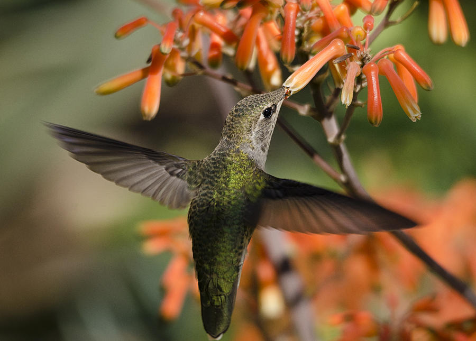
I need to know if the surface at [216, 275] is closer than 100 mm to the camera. no
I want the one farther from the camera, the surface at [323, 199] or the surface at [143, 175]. surface at [143, 175]
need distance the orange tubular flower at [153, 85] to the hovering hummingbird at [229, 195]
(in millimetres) 43
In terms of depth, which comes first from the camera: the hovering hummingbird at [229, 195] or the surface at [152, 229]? hovering hummingbird at [229, 195]
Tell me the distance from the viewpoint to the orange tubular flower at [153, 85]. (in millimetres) 256
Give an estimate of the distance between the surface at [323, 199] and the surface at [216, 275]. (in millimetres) 57
